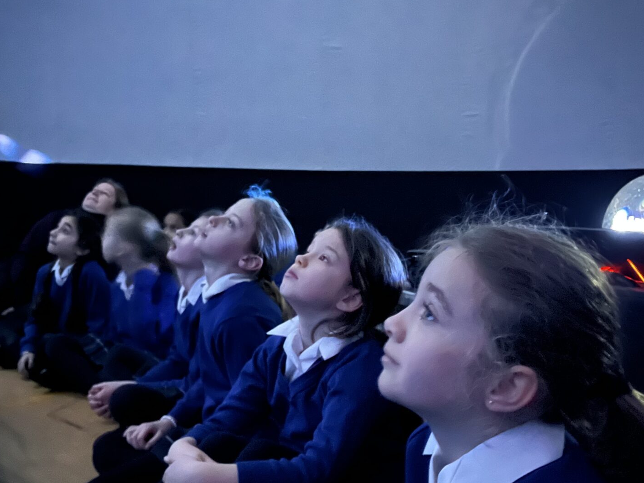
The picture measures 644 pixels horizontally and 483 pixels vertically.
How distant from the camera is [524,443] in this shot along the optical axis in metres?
0.75

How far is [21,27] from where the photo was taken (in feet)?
13.3

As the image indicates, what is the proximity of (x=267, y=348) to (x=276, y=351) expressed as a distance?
3cm

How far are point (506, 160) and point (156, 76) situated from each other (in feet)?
6.69

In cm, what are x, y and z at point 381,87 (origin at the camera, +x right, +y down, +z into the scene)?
(31, -81, 361)

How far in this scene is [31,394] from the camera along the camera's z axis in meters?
2.77

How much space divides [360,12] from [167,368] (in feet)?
7.45

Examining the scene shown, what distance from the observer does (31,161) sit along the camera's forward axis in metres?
4.08

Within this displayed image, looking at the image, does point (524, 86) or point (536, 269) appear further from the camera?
point (524, 86)

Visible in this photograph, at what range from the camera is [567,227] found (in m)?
1.04

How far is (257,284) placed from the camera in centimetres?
178

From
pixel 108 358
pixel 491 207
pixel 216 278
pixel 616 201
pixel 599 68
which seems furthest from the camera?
pixel 599 68

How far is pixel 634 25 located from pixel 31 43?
3.28 m

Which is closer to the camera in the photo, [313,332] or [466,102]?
[313,332]

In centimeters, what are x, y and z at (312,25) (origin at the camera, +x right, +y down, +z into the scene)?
(-5, -116, 370)

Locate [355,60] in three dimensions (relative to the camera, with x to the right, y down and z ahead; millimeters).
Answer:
(174, -955, 3648)

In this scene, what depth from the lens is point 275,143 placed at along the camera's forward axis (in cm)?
380

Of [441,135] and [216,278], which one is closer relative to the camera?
[216,278]

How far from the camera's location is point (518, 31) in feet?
11.0

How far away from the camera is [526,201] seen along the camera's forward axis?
3448 mm

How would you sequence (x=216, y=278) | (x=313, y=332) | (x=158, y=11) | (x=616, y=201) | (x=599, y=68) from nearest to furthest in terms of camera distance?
(x=313, y=332)
(x=216, y=278)
(x=616, y=201)
(x=599, y=68)
(x=158, y=11)

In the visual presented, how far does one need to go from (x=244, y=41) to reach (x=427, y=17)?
3.34ft

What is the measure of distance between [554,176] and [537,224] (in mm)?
2463
